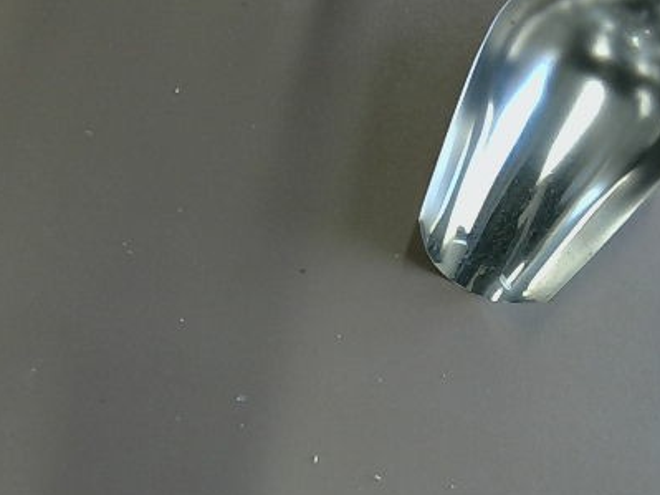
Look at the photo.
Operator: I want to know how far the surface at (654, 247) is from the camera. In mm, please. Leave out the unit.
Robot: 342
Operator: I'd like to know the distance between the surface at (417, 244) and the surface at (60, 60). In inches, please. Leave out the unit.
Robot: 7.0
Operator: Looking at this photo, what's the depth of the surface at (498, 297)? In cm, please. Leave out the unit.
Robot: 33.2
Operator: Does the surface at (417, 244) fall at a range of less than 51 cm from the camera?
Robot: yes
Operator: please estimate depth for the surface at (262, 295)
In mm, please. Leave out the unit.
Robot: 342
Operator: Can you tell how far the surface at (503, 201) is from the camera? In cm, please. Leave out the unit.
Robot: 32.3
